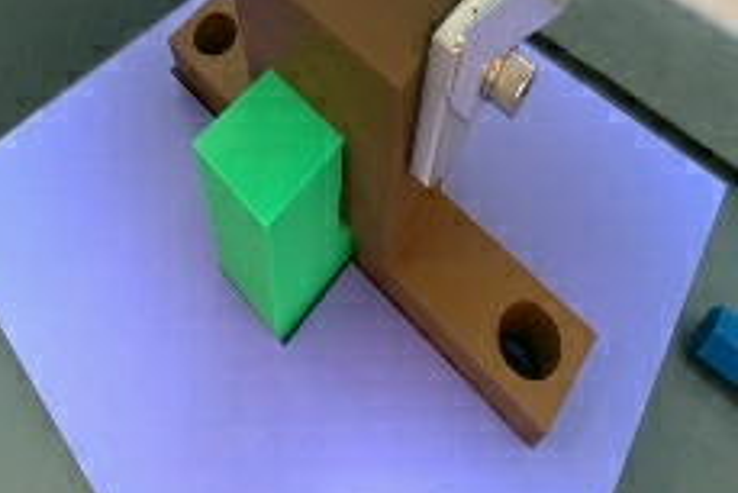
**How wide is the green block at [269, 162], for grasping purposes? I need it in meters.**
Just about 0.061m.

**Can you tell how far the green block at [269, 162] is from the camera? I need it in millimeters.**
Its depth is about 136mm.

